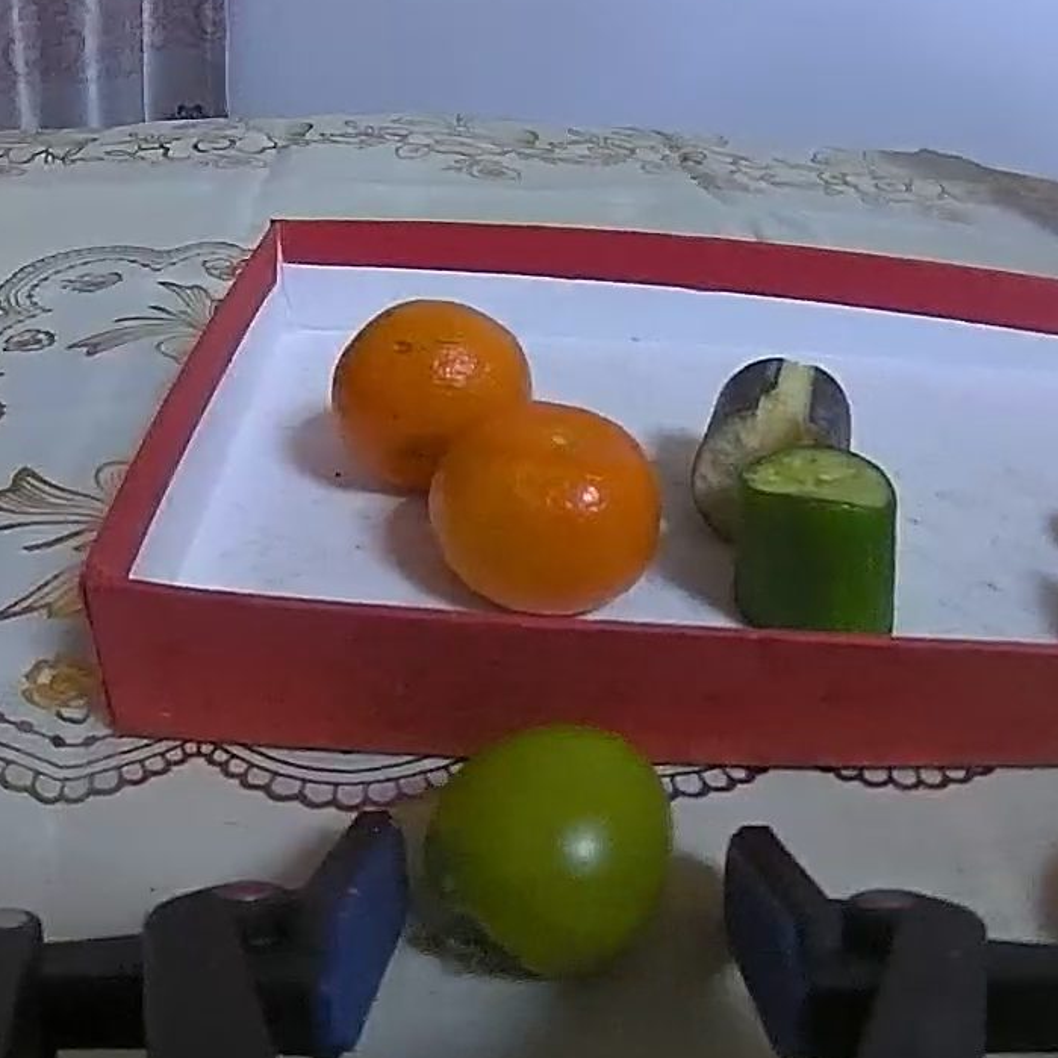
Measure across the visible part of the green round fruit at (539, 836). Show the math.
Physical size ≈ 3.4 cm
Edges: (531, 732), (550, 979)
Size in pixels = sqrt((550 - 531)^2 + (979 - 732)^2) = 248 px
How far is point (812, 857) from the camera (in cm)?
18.2
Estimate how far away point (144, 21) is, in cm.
113.3
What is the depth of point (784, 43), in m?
1.054
